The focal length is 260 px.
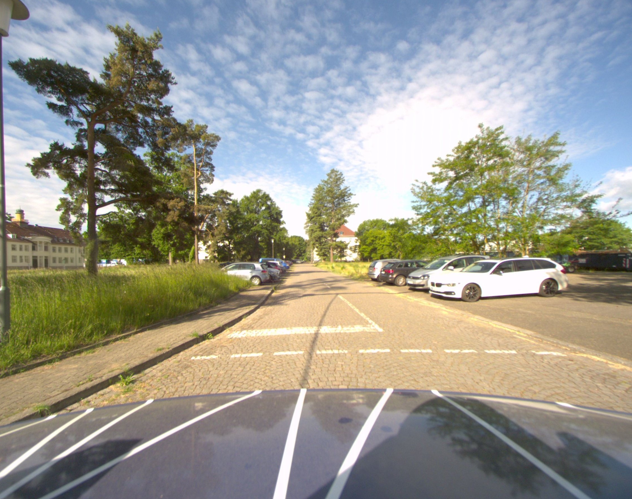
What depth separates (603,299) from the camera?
9.29 m

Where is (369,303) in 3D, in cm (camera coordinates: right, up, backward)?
(198, -207, -973)

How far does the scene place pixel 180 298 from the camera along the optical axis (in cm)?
749

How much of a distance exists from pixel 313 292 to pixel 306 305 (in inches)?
142

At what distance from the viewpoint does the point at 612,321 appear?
6.52 meters

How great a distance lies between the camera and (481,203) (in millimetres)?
19028

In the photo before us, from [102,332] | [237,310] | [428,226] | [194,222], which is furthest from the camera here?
[428,226]

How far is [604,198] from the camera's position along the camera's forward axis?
16501mm

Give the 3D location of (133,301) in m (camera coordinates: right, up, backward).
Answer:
(-4.45, -1.26, -5.92)

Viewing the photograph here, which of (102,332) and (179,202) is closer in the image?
(102,332)

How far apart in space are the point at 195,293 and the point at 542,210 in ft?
85.5

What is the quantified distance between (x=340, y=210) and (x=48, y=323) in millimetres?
78075

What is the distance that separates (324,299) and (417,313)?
383 cm

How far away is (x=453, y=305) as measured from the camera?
30.0 feet

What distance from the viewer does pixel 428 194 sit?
20.3m

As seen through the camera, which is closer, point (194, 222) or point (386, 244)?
point (194, 222)

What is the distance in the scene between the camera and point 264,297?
11.1 meters

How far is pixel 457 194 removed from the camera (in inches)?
807

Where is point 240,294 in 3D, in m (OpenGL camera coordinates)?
(-3.49, -2.09, -11.43)

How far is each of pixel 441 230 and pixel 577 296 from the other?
8295mm

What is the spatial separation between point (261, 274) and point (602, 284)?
17.2m

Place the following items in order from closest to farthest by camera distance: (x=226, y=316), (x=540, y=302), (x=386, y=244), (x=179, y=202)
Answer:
(x=226, y=316)
(x=540, y=302)
(x=179, y=202)
(x=386, y=244)

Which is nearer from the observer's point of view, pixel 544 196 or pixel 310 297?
pixel 310 297
